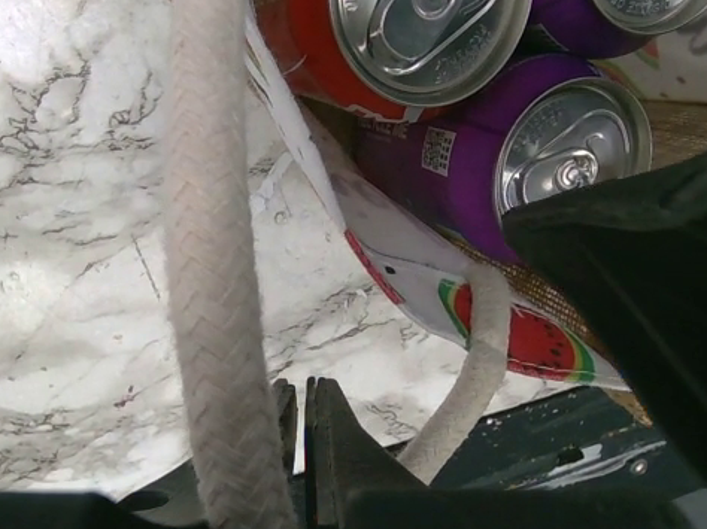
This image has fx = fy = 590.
* **lateral correction for the purple can @ 552,127:** right
* **the purple can @ 552,127 distance to camera:** 162 millimetres
